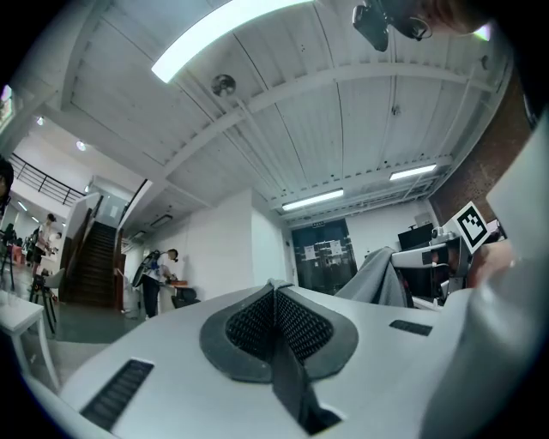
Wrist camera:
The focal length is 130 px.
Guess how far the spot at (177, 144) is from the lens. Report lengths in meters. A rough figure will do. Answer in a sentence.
The distance between the lens and the spot at (177, 144) is 1.5 m.
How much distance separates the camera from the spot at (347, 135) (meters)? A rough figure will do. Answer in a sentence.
The range from the camera to the spot at (347, 135) is 1.6 m.
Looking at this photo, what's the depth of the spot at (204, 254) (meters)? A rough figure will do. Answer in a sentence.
In camera coordinates, the spot at (204, 254) has a depth of 2.5 m.
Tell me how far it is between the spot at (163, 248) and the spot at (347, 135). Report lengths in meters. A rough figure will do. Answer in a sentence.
A straight line from the spot at (163, 248) to the spot at (347, 135) would be 5.4 m long.
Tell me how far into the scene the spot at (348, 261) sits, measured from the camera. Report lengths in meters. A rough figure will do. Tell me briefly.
The depth at the spot at (348, 261) is 3.6 m.
